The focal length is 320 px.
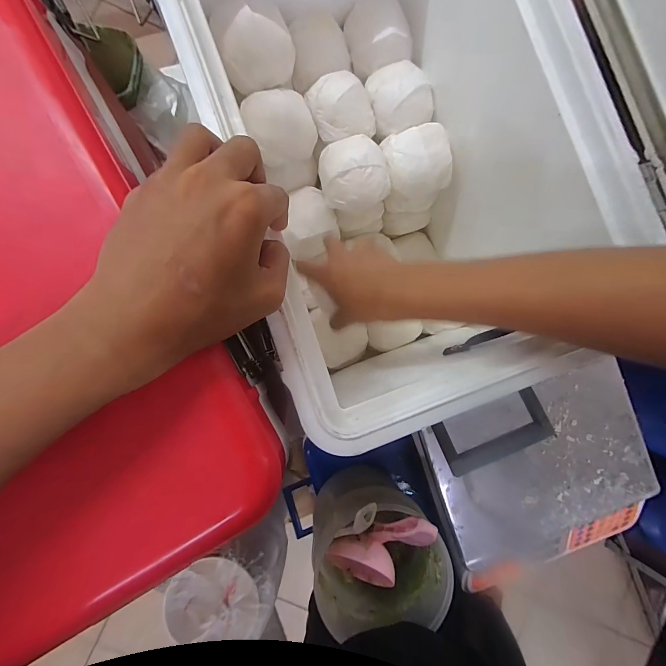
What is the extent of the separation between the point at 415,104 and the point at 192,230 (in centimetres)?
38.5

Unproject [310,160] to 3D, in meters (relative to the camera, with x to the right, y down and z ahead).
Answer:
(-0.029, -0.224, 0.418)

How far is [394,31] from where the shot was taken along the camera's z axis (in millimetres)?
378

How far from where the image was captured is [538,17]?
0.889 ft

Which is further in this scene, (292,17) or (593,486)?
(593,486)

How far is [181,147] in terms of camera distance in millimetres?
169

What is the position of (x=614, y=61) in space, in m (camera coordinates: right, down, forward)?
(0.227, -0.219, 0.260)

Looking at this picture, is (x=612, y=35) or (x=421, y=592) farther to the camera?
(x=421, y=592)

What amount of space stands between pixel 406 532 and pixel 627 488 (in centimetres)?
36.4

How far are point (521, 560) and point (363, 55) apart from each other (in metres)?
0.729

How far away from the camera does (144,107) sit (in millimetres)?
464

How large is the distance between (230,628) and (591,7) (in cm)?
78.1

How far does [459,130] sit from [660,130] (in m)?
0.192

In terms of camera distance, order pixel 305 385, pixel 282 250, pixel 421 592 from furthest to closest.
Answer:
pixel 421 592 > pixel 305 385 > pixel 282 250

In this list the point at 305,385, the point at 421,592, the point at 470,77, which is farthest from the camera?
the point at 421,592

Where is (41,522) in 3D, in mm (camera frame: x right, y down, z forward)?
(-152, 98, 168)

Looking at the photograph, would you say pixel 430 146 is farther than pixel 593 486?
No

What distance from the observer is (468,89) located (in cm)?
35.8

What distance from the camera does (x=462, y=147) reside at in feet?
1.290

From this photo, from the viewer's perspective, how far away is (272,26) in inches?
13.18

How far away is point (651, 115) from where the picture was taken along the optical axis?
250 mm

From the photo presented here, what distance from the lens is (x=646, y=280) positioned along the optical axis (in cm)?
19.6

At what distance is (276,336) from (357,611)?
422 millimetres
